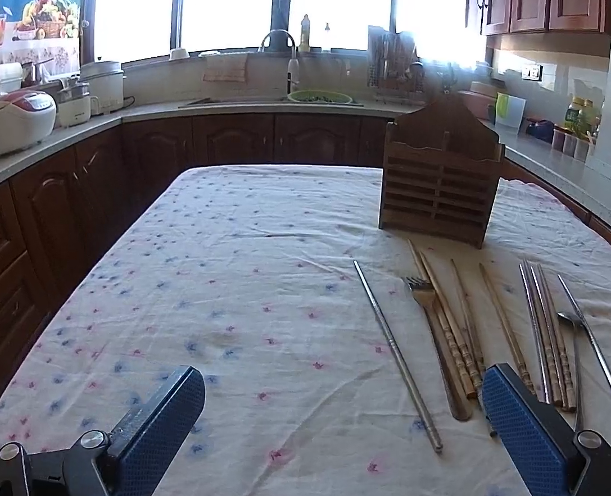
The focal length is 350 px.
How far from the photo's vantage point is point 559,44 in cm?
98.1

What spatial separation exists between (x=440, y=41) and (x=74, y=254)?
2215 millimetres

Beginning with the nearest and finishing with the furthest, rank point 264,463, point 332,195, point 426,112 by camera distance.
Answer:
1. point 264,463
2. point 426,112
3. point 332,195

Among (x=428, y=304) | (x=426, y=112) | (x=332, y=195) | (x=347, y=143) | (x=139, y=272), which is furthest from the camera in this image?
(x=347, y=143)

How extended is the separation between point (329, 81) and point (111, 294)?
5.767 ft

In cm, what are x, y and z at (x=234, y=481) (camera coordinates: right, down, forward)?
(-4.3, 13.0, 16.1)

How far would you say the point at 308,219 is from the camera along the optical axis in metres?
0.466

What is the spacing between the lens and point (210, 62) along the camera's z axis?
171.4 cm

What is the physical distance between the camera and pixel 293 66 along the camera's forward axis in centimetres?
161.4

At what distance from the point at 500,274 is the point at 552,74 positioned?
5.076 feet

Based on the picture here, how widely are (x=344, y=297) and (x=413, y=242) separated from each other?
15.0 centimetres

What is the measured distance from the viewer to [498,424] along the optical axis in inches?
3.27

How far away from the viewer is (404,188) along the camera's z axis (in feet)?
1.379

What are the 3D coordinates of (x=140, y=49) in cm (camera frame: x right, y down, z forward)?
(-110.9, -130.3, 181.9)

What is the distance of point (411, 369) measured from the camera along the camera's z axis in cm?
23.8

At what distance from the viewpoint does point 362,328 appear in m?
0.279

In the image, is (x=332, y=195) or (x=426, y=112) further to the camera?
(x=332, y=195)

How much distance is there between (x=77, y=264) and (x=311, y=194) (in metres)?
1.048

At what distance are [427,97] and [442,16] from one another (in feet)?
2.188

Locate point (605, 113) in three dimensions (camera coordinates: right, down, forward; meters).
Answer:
(0.904, -0.445, 0.710)

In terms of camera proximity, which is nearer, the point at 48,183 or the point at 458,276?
the point at 458,276

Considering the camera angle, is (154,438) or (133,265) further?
(133,265)

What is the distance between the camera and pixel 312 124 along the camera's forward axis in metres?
1.371
